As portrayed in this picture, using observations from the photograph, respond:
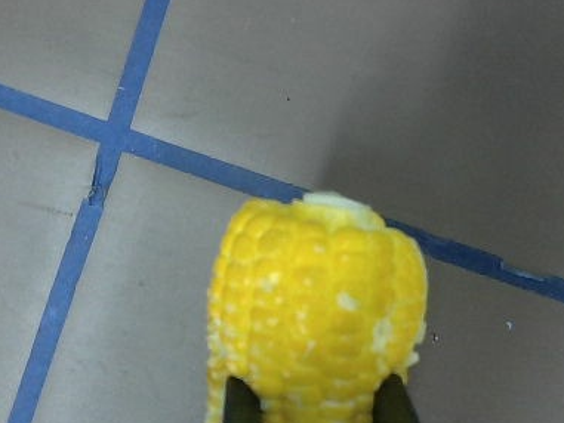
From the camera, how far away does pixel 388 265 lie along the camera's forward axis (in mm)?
146

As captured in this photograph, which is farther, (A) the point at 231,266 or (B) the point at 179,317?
(B) the point at 179,317

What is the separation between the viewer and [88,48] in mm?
288

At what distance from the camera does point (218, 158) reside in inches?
11.62

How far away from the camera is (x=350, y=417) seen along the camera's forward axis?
0.144 metres

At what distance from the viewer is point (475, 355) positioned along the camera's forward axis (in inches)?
12.12

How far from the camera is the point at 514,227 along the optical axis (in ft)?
0.988

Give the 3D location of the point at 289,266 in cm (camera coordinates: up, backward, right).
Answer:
(-1.1, -14.1, 0.1)

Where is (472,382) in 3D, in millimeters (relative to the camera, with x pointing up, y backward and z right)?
(-75, -309, 84)

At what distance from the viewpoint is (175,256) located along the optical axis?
30.0 cm

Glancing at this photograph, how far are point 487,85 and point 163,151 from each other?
0.142m

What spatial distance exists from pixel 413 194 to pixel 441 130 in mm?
30

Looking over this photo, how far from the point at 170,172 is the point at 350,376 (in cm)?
17.3

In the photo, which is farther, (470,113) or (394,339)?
(470,113)

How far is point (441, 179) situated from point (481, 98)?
39mm

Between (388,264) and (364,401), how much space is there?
29 mm

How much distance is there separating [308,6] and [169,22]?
6.0cm

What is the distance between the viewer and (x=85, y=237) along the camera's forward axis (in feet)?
0.978

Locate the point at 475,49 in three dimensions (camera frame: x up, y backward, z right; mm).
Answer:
(69, -291, 82)

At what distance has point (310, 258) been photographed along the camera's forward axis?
14.2 centimetres

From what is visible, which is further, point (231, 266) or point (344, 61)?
point (344, 61)
